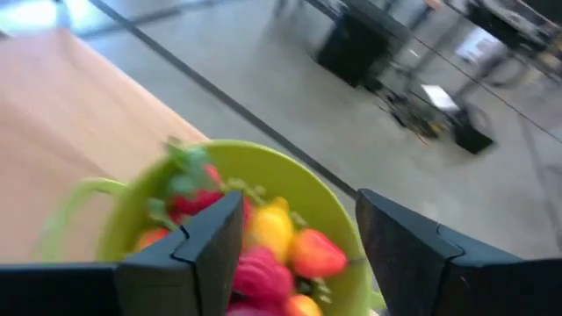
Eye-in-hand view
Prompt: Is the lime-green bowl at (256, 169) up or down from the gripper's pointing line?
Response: down

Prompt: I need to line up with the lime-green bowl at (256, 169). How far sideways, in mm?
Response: 27 mm left

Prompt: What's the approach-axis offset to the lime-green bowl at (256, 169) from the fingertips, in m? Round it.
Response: 0.09 m

